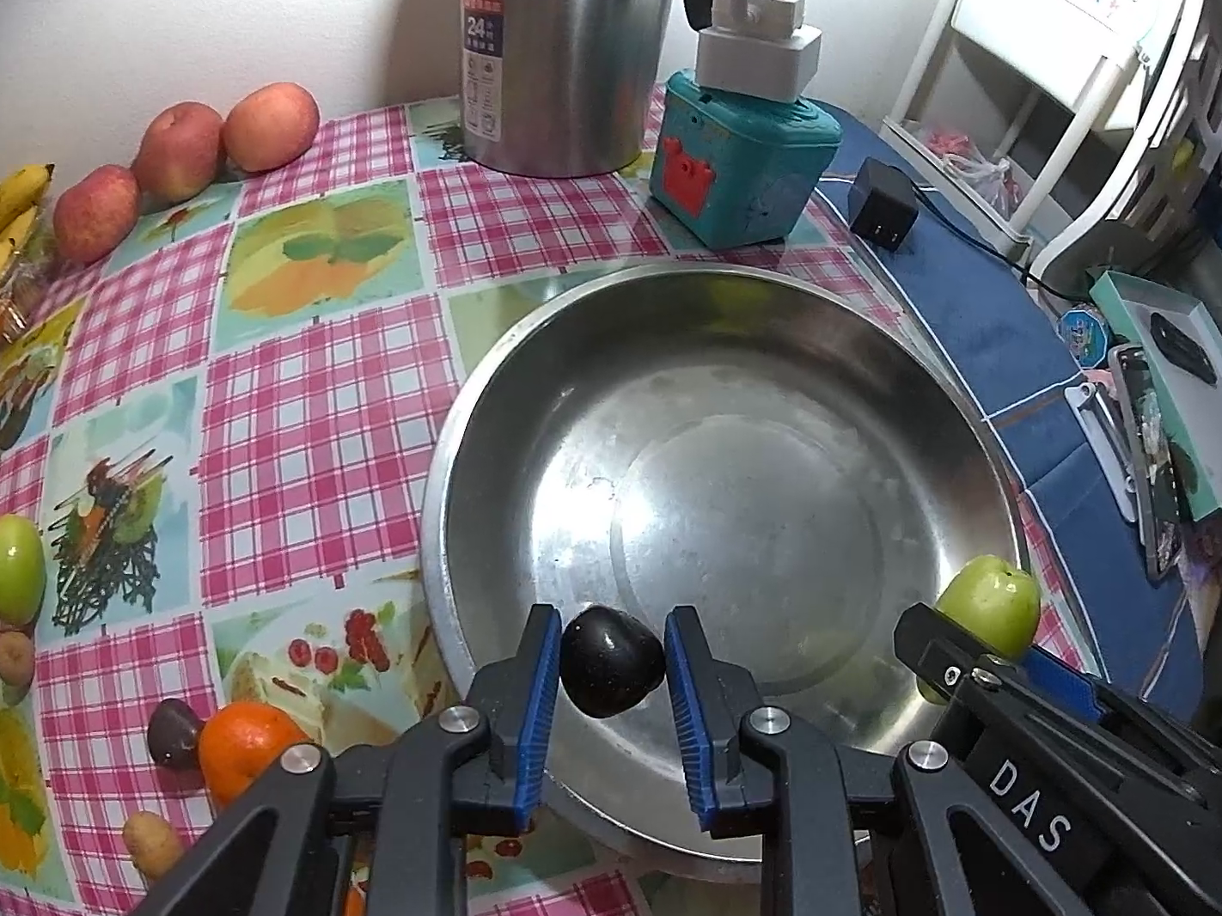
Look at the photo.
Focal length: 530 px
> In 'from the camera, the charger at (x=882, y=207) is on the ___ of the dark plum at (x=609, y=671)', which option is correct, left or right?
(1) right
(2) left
1
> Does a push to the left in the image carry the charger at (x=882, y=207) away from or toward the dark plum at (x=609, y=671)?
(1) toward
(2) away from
1
